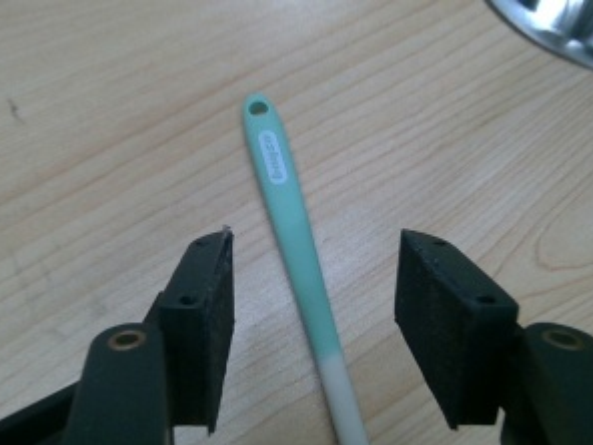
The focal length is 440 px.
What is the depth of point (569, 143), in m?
0.173
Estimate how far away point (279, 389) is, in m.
0.142
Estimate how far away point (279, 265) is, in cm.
15.7
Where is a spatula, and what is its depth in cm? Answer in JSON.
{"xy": [301, 235], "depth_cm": 15.5}
